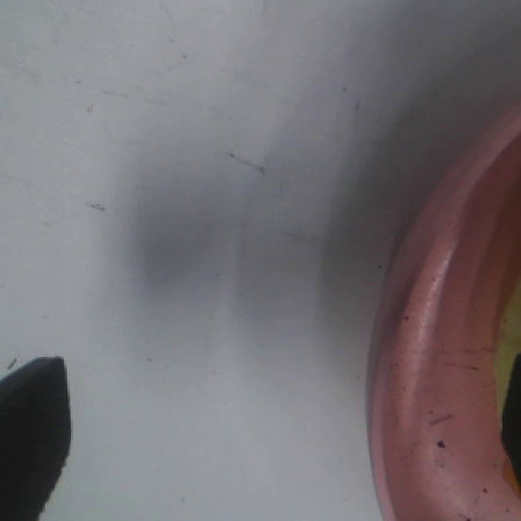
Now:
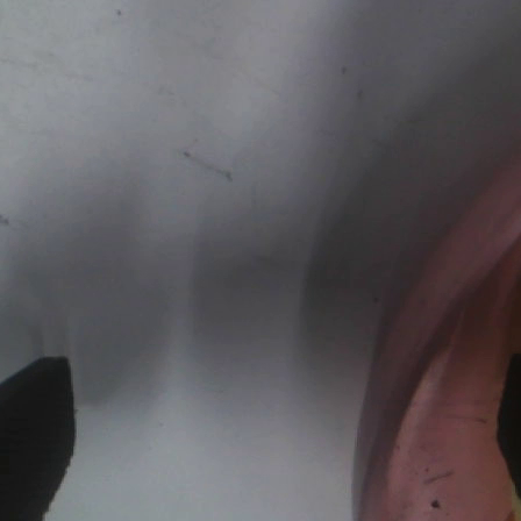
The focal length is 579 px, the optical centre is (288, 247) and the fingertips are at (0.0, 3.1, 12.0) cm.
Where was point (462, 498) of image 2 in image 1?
[464, 440]
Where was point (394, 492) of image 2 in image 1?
[405, 430]
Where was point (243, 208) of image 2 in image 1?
[274, 195]
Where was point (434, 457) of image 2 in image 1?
[436, 400]
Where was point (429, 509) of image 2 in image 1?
[436, 449]
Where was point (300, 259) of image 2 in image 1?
[319, 235]
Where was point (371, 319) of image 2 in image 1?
[376, 279]
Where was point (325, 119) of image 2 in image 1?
[332, 125]
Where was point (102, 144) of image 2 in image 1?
[172, 150]
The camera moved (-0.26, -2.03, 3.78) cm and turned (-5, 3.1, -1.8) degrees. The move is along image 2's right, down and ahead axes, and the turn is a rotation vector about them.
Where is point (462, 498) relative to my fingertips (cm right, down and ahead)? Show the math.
In image 1: (464, 440)
Lens distortion: small
With the camera's turn undone = (464, 440) rotated by (5, -3.1, 1.8) degrees = (421, 388)
Disparity in y = 388 - 498 = -110 px
Pixels from centre = 388 - 247 = 141 px
Depth = (focal length * move down - pixels from centre * move ahead) / disparity = (579 * (-2.03) - 141 * 3.78) / (-110) = (-1175.37 - 532.98) / (-110) = -1708.35 / (-110) = 15.5 cm
Right of the camera = (x - centre x) * depth / focal length = (462 - 288) * 15.5 / 579 = 4.7 cm
Down from the camera = (y - centre y) * depth / focal length = (498 - 247) * 15.5 / 579 = 6.7 cm
Offset = (right, down, depth) - fingertips = (4.7, 6.7, 15.5) - (0.0, 3.1, 12.0) = (4.7, 3.6, 3.5) cm
Between the fingers? no
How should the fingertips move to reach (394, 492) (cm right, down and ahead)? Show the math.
In image 1: (405, 430)
Lens distortion: small
With the camera's turn undone = (405, 430) rotated by (5, -3.1, 1.8) degrees = (366, 377)
Disparity in y = 377 - 492 = -115 px
Pixels from centre = 377 - 247 = 130 px
Depth = (focal length * move down - pixels from centre * move ahead) / disparity = (579 * (-2.03) - 130 * 3.78) / (-115) = (-1175.37 - 491.4) / (-115) = -1666.77 / (-115) = 14.5 cm
Right of the camera = (x - centre x) * depth / focal length = (394 - 288) * 14.5 / 579 = 2.7 cm
Down from the camera = (y - centre y) * depth / focal length = (492 - 247) * 14.5 / 579 = 6.1 cm
Offset = (right, down, depth) - fingertips = (2.7, 6.1, 14.5) - (0.0, 3.1, 12.0) = (2.7, 3.0, 2.5) cm
Between the fingers? no
